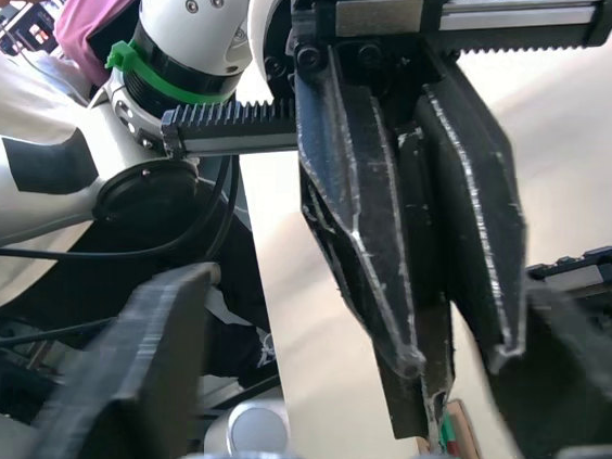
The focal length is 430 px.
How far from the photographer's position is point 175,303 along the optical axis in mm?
75

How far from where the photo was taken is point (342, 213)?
7.3 centimetres

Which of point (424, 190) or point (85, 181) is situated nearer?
point (424, 190)

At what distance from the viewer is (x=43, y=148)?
0.247m

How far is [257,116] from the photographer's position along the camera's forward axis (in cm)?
12.9

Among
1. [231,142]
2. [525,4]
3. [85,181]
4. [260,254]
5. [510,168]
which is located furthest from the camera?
[260,254]

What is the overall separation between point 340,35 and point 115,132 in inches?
7.85

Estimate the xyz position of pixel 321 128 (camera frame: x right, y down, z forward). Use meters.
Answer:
(0.003, -0.020, 0.084)

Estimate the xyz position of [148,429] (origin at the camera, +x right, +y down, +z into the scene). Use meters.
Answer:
(-0.024, 0.030, 0.063)

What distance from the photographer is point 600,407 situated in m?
0.062

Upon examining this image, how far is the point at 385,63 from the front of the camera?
99 mm

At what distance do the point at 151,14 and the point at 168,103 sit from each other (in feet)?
0.154

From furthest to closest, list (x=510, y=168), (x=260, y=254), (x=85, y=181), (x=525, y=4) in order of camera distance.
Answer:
(x=260, y=254) → (x=85, y=181) → (x=525, y=4) → (x=510, y=168)

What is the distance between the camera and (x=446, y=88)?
0.089 m

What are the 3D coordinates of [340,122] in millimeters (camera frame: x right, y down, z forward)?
(7, -21, 84)

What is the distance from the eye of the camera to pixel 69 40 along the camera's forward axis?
104.2 centimetres

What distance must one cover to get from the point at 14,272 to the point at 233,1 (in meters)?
0.694

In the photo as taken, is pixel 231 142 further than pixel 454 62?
Yes

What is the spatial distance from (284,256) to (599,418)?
0.287 meters

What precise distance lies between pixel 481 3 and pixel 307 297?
0.244 metres

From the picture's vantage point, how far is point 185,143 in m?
0.132

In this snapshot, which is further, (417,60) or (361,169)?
(417,60)
